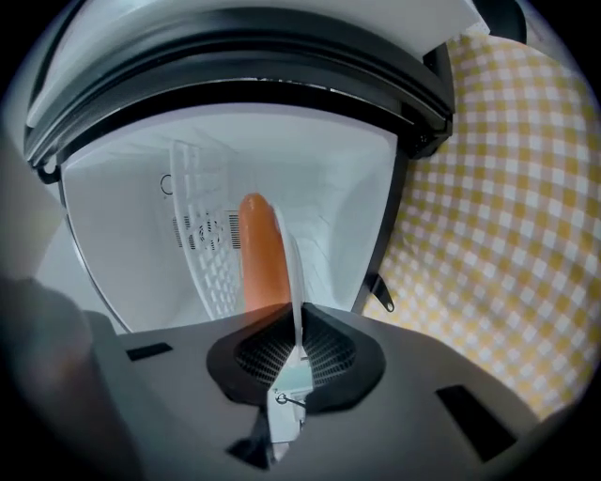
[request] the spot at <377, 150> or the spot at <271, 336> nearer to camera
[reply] The spot at <271, 336> is nearer the lens.
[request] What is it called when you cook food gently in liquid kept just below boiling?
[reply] Simmering
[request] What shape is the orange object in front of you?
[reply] Long with a rounded end
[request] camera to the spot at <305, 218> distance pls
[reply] Its depth is about 12.5 inches.
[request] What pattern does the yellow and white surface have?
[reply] It has a checked gingham pattern.
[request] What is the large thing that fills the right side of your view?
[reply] It looks like a piece of cloth, such as a tablecloth.
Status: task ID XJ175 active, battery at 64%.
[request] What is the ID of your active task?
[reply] The active task ID is XJ175.
